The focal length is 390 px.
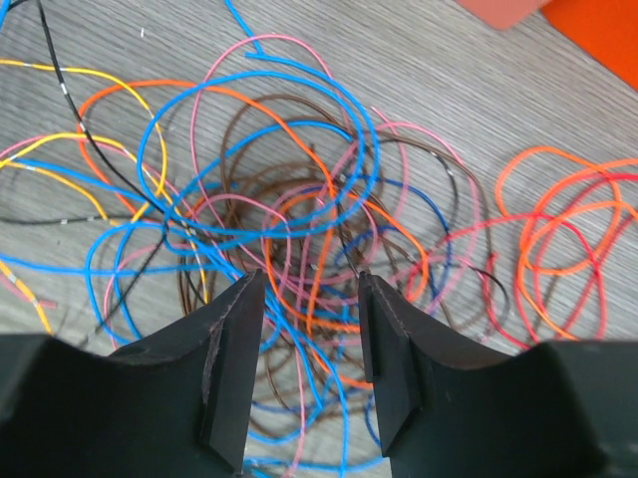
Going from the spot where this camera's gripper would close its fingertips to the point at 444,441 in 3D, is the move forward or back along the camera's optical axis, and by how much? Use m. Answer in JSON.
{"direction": "back", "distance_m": 0.087}

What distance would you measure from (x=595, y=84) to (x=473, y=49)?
7.4 cm

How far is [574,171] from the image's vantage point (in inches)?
8.50

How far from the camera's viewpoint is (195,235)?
184 mm

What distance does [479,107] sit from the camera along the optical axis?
0.672 ft

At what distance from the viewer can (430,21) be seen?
0.647 feet

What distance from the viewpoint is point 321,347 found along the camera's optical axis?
19.8 cm

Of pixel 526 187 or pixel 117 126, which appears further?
pixel 526 187

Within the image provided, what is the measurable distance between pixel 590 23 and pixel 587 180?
80mm

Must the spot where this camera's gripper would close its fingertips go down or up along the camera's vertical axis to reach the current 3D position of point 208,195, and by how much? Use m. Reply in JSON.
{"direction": "up", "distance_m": 0.039}

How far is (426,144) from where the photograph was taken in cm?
20.1

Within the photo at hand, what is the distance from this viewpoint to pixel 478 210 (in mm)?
210

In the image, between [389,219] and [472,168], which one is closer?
[389,219]

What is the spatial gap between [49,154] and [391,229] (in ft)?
0.548

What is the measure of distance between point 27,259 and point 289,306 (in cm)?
12.5

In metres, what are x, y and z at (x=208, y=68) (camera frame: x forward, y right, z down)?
(0.185, -0.053, -0.081)

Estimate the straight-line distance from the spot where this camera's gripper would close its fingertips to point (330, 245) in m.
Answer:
0.050

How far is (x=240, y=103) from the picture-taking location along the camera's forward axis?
18.8cm

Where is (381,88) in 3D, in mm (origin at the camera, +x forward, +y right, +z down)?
(197, 31, -76)

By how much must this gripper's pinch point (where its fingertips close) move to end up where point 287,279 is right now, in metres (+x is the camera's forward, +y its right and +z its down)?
(0.040, -0.013, 0.002)

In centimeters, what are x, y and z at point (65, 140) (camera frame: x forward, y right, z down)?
(17.9, -11.8, -4.5)

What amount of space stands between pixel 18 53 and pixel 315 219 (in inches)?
6.03

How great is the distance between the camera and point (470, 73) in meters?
0.203

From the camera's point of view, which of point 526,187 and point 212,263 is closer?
point 212,263

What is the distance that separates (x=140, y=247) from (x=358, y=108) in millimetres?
124
